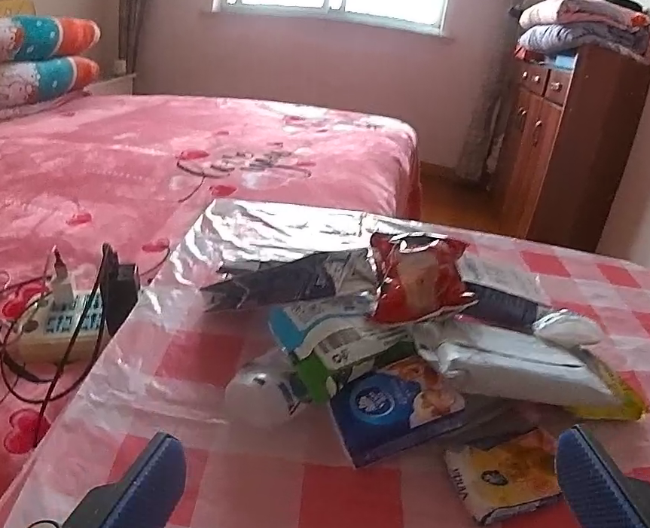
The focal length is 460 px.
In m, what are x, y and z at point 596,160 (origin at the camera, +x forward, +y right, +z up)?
(1.471, 0.992, 0.409)

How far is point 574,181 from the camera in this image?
1534mm

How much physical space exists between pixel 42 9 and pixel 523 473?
2.977 metres

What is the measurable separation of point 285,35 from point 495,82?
1.254 meters

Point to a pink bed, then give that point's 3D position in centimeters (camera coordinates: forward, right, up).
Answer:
(74,189), at (86.1, -52.7, 16.4)

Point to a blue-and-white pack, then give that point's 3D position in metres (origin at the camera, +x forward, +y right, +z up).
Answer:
(398,408), at (0.250, 0.041, -0.082)

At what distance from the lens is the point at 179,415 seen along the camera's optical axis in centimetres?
27.6

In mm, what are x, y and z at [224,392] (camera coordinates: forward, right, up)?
(299, -69, -85)

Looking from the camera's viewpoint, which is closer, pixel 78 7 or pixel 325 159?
pixel 325 159

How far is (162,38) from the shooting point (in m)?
2.640

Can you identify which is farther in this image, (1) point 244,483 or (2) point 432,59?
(2) point 432,59

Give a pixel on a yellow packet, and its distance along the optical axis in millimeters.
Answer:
(510, 472), 237 millimeters

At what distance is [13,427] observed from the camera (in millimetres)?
334

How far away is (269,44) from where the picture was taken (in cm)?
257.6

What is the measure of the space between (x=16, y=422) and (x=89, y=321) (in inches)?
5.86

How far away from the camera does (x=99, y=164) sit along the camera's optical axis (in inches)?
38.55

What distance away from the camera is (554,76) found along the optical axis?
5.148ft

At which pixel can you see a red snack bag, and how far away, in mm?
[417,278], 302 mm

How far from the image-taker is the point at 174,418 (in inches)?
10.76

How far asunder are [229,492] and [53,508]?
10.5 cm

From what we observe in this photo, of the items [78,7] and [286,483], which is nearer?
[286,483]
